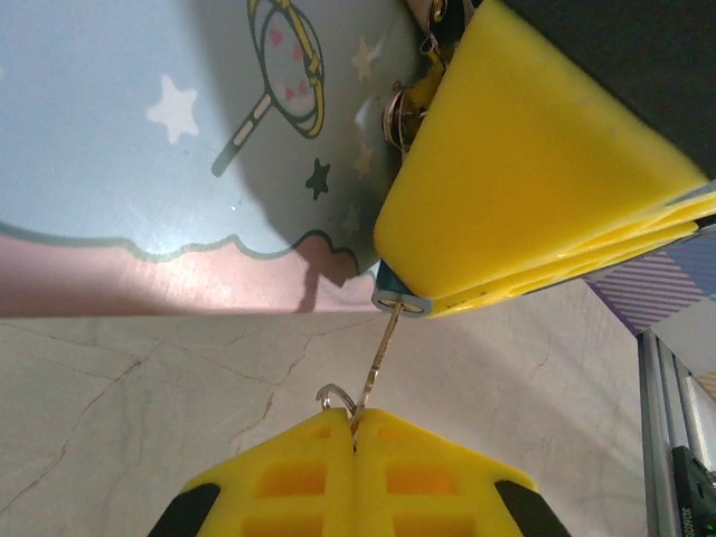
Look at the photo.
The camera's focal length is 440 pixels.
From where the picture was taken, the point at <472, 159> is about 6.5cm away.
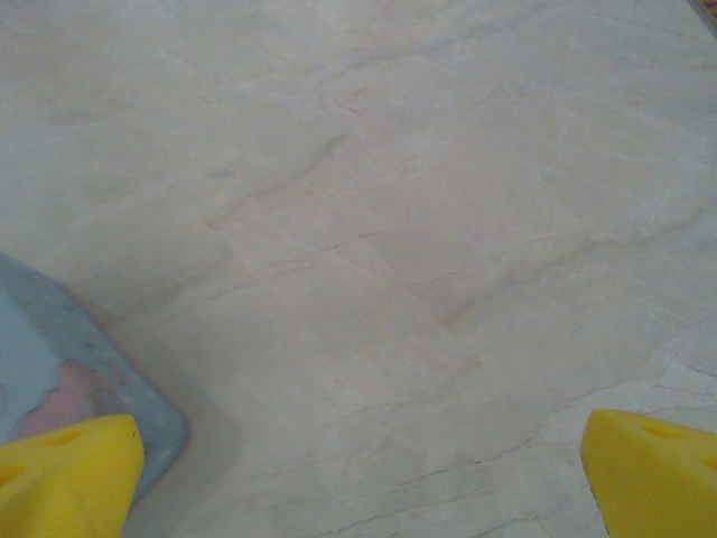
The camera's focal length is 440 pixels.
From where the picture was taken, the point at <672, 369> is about 19.4cm away.
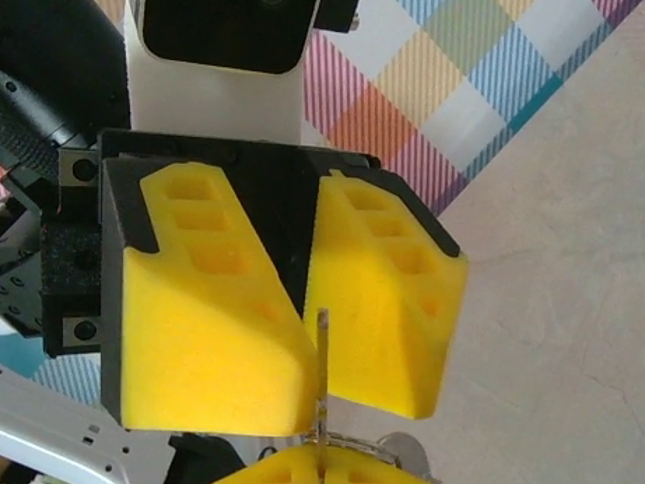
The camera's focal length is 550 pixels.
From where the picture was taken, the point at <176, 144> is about 14.2cm away.
